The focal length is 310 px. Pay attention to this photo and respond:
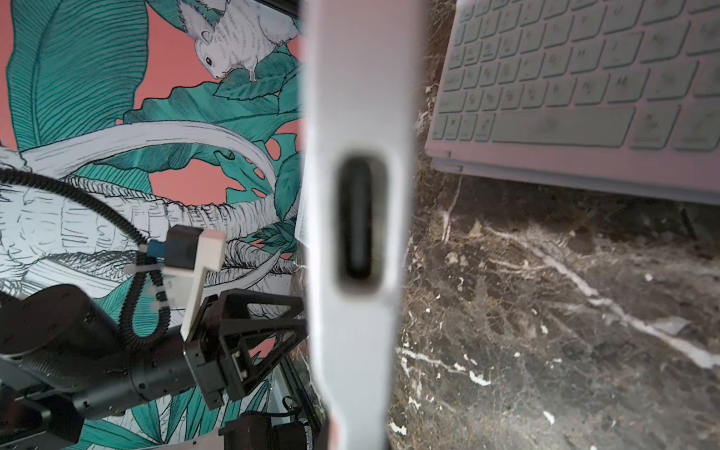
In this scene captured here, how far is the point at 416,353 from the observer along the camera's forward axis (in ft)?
1.06

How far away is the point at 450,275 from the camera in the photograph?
29.7cm

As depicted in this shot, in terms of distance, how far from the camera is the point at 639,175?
0.506ft

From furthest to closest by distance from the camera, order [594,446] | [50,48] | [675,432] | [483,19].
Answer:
[50,48], [483,19], [594,446], [675,432]

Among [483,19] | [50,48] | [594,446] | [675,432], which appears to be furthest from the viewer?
[50,48]

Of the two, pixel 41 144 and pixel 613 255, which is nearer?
pixel 613 255

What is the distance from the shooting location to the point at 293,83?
0.72 metres

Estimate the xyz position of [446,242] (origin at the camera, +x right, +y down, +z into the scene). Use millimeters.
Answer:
(85, 17, 307)

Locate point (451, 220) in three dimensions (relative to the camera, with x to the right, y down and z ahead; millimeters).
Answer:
(89, -3, 307)

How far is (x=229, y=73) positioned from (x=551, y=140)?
0.66 m

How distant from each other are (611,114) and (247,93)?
0.68 meters

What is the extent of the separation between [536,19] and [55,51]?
737 mm

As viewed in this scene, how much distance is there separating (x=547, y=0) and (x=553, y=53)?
0.03 m

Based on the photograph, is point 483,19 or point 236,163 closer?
point 483,19

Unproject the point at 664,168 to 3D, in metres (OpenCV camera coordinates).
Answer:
(0.138, -0.024, 0.145)

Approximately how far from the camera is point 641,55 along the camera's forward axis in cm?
15.3

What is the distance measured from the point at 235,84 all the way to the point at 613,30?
2.196ft

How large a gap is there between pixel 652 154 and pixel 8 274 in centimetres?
87.3

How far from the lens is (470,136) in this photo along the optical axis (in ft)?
0.80

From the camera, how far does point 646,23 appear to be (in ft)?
0.50

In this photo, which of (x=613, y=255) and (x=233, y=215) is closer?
(x=613, y=255)

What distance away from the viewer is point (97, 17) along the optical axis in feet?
1.81

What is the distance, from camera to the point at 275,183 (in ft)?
2.41
